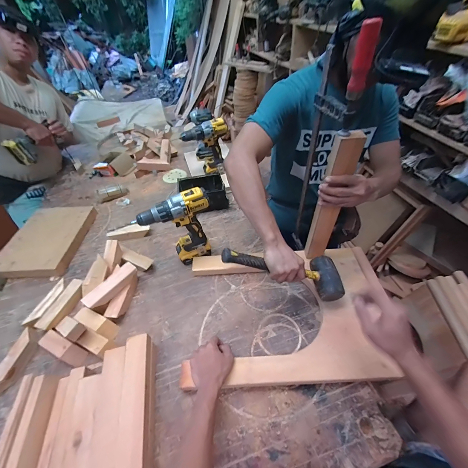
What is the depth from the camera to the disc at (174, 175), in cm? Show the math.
Opposite edges: (163, 181), (184, 170)
True span across the line of sight ≈ 12.2 cm
Apparent span = √((184 − 163)² + (181 − 170)²) = 24 px
Focal length ≈ 230 px
Distance from the camera = focal length × true span / apparent span = 230 × 12.2 / 24 = 116.9 cm
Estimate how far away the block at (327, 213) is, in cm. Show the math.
Opposite edges: (353, 130), (310, 259)
True span across the line of sight ≈ 35.6 cm
Apparent span = √((353 − 310)² + (259 − 130)²) = 136 px
Distance from the camera = focal length × true span / apparent span = 230 × 35.6 / 136 = 60.2 cm
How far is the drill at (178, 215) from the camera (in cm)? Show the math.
Opposite edges: (139, 225), (203, 190)
True span across the line of sight ≈ 23.3 cm
Apparent span = √((203 − 139)² + (225 − 190)²) = 73 px
Distance from the camera = focal length × true span / apparent span = 230 × 23.3 / 73 = 73.4 cm
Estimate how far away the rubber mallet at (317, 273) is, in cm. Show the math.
Opposite edges: (222, 249), (344, 295)
True span across the line of sight ≈ 33.6 cm
Apparent span = √((344 − 222)² + (295 − 249)²) = 130 px
Distance from the camera = focal length × true span / apparent span = 230 × 33.6 / 130 = 59.4 cm
